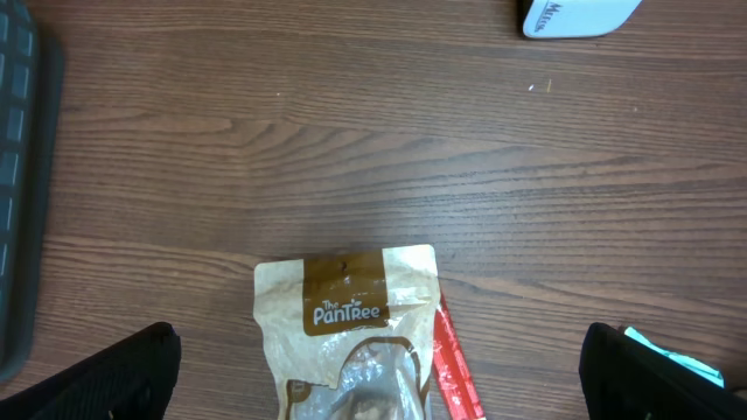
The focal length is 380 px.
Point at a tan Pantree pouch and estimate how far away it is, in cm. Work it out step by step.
Position in the image: (346, 305)
Opposite edges: (263, 332), (432, 332)
Size in pixels = 432 − 263 = 169 px
True size ≈ 14.2 cm
Distance from the camera = focal length × true size ÷ size in pixels = 380 × 14.2 ÷ 169 = 31.9 cm
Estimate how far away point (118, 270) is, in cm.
34.1
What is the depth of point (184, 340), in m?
0.333
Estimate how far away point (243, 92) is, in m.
0.354
